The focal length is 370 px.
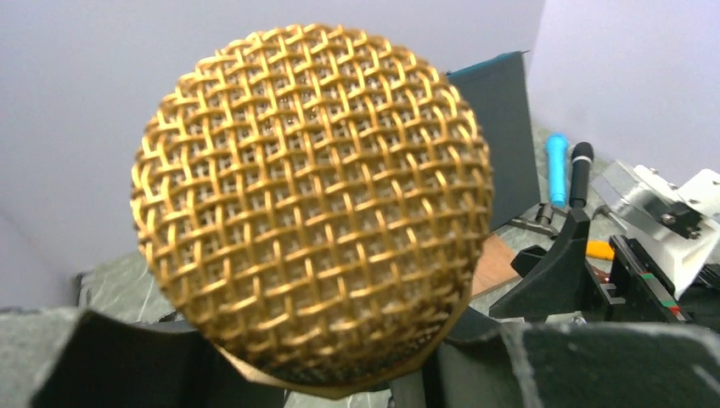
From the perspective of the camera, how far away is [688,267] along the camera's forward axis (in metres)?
0.21

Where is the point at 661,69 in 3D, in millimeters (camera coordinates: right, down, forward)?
(597, -270, 715)

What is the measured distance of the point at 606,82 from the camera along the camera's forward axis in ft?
2.69

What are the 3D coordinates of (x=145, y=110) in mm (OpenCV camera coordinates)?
(-371, -167, 632)

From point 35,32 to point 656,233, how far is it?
29.48 inches

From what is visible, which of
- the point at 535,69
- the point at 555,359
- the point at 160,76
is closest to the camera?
the point at 555,359

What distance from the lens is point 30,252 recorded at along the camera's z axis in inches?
25.45

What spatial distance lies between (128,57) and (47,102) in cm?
14.0

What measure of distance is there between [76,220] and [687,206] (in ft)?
2.82

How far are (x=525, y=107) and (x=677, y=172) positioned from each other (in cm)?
39.9

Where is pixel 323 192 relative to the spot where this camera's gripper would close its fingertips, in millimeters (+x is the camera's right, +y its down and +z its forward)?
(1, -19, -101)

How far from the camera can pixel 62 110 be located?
578mm

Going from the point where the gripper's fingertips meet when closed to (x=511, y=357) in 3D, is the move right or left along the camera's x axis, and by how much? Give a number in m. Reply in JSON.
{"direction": "right", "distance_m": 0.019}

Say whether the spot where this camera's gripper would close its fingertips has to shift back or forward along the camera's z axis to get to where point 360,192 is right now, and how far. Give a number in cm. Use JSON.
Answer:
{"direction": "back", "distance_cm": 10.0}

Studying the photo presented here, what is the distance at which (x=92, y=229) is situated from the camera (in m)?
0.70

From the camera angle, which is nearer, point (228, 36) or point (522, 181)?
point (228, 36)

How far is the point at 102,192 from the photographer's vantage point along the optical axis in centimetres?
67.6

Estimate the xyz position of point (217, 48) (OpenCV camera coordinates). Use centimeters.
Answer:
(-24.4, -27.3, 62.9)

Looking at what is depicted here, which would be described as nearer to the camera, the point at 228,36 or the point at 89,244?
the point at 228,36

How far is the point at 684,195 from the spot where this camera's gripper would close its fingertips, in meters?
0.19

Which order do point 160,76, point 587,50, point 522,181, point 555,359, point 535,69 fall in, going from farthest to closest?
point 535,69
point 587,50
point 522,181
point 160,76
point 555,359

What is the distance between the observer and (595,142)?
2.950ft

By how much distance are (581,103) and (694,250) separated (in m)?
0.82

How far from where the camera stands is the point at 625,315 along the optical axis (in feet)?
0.85

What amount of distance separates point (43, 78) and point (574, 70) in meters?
1.06

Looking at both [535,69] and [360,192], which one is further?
[535,69]

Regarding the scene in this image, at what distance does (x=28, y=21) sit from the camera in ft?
1.66
